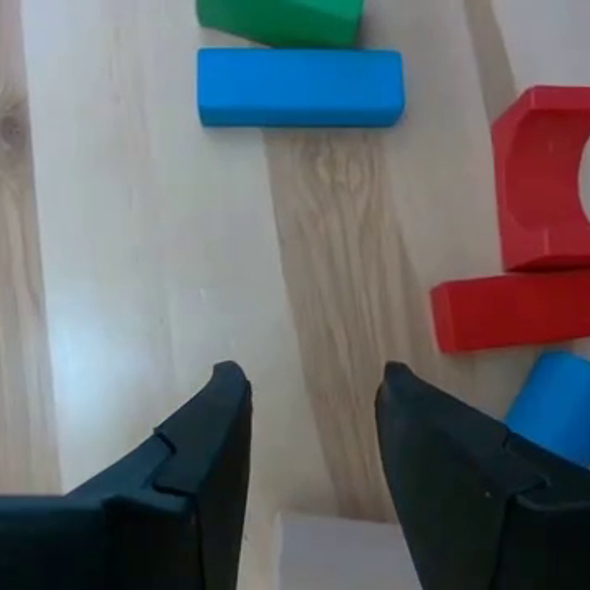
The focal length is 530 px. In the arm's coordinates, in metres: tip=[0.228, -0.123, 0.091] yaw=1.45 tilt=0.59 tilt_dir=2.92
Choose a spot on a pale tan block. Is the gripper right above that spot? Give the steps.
Pale tan block: at (333, 554)
Spot straight below the gripper: (277, 408)
Error right in the picture ≈ 0.020 m
Error up in the picture ≈ -0.051 m
Picture right, in the arm's axes = (cos(yaw), sin(yaw)) = (cos(1.45), sin(1.45)) = (0.121, 0.993)
Picture up, in the arm's axes = (-sin(yaw), cos(yaw)) = (-0.993, 0.121)
Move = error right · picture right + error up · picture up = 0.020 · (0.121, 0.993) + (-0.051) · (-0.993, 0.121) = (0.053, 0.014) m
Target = tip + move = (0.228, -0.123) + (0.053, 0.014) = (0.281, -0.109) m
Length of the move = √(0.053² + 0.014²) = 0.055 m
Lined up (within 0.02 m)? 0.055 ≥ 0.02, so no
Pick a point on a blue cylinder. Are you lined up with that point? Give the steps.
Blue cylinder: at (567, 403)
Spot straight below the gripper: (277, 408)
Error right in the picture ≈ 0.092 m
Error up in the picture ≈ 0.000 m
Picture right, in the arm's axes = (cos(yaw), sin(yaw)) = (cos(1.45), sin(1.45)) = (0.121, 0.993)
Picture up, in the arm's axes = (-sin(yaw), cos(yaw)) = (-0.993, 0.121)
Move = error right · picture right + error up · picture up = 0.092 · (0.121, 0.993) + 0.000 · (-0.993, 0.121) = (0.011, 0.091) m
Target = tip + move = (0.228, -0.123) + (0.011, 0.091) = (0.239, -0.032) m
Length of the move = √(0.011² + 0.091²) = 0.092 m
Lined up (within 0.02 m)? 0.092 ≥ 0.02, so no
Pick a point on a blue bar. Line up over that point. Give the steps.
Blue bar: at (299, 86)
Spot straight below the gripper: (277, 408)
Error right in the picture ≈ 0.007 m
Error up in the picture ≈ 0.114 m
Picture right, in the arm's axes = (cos(yaw), sin(yaw)) = (cos(1.45), sin(1.45)) = (0.121, 0.993)
Picture up, in the arm's axes = (-sin(yaw), cos(yaw)) = (-0.993, 0.121)
Move = error right · picture right + error up · picture up = 0.007 · (0.121, 0.993) + 0.114 · (-0.993, 0.121) = (-0.112, 0.021) m
Target = tip + move = (0.228, -0.123) + (-0.112, 0.021) = (0.116, -0.102) m
Length of the move = √((-0.112)² + 0.021²) = 0.114 m
Lined up before moving (within 0.02 m)? 0.114 ≥ 0.02, so no
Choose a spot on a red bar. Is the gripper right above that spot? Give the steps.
Red bar: at (541, 307)
Spot straight below the gripper: (277, 408)
Error right in the picture ≈ 0.092 m
Error up in the picture ≈ 0.033 m
Picture right, in the arm's axes = (cos(yaw), sin(yaw)) = (cos(1.45), sin(1.45)) = (0.121, 0.993)
Picture up, in the arm's axes = (-sin(yaw), cos(yaw)) = (-0.993, 0.121)
Move = error right · picture right + error up · picture up = 0.092 · (0.121, 0.993) + 0.033 · (-0.993, 0.121) = (-0.022, 0.095) m
Target = tip + move = (0.228, -0.123) + (-0.022, 0.095) = (0.206, -0.028) m
Length of the move = √((-0.022)² + 0.095²) = 0.098 m
Lined up (within 0.02 m)? 0.098 ≥ 0.02, so no
